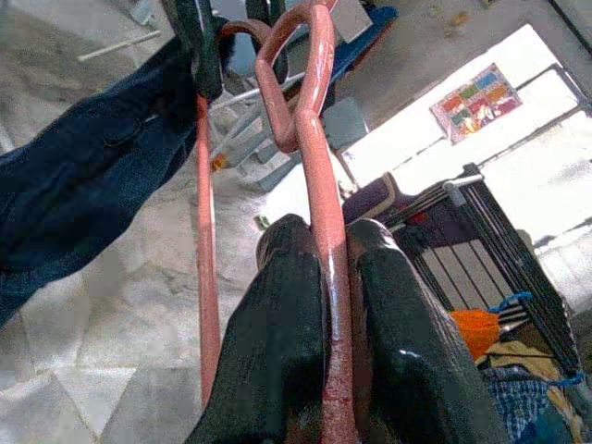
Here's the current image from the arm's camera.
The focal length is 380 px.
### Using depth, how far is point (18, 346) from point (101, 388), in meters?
The distance is about 0.184m.

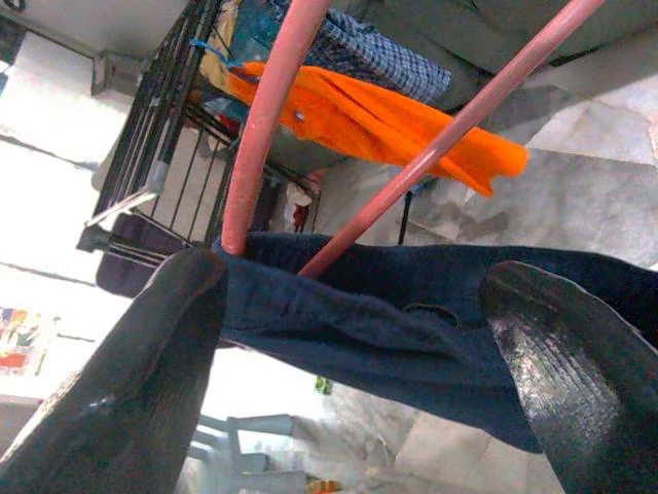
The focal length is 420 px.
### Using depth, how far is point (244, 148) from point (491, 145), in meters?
The distance is about 0.728m.

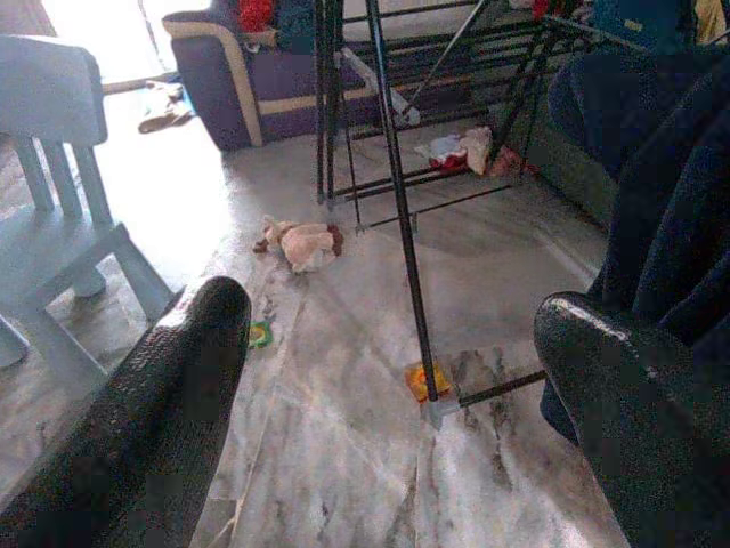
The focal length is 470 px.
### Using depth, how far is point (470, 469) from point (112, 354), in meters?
The distance is about 0.775m.

